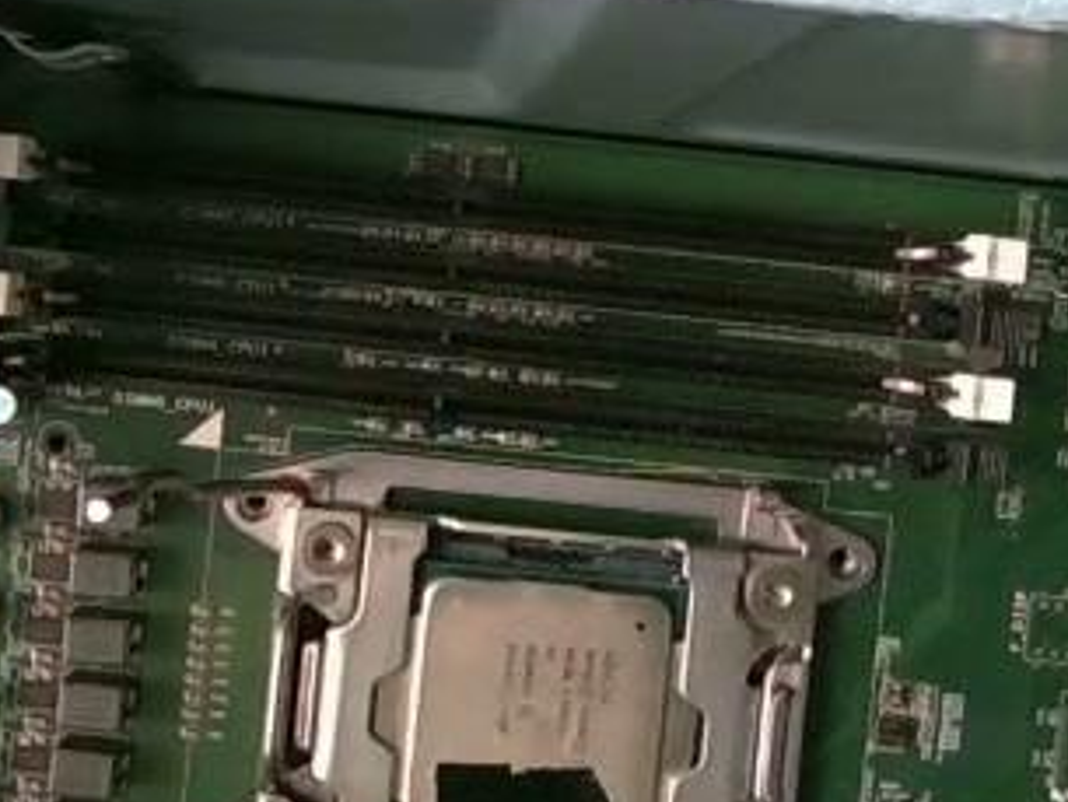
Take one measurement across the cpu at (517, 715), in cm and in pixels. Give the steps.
Actual span ≈ 4.0 cm
Opposite edges: (406, 709), (665, 723)
Span in the image = √((665 - 406)² + (723 - 709)²) = 259 px
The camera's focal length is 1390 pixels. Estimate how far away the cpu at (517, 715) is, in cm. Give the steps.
Distance = focal length · actual span / span in the image = 1390 · 4.0 / 259 = 21.5 cm
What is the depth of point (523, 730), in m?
0.211
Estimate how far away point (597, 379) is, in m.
0.218
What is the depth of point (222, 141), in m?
0.220
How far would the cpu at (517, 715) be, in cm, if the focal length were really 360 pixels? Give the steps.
Distance = focal length · actual span / span in the image = 360 · 4.0 / 259 = 5.6 cm
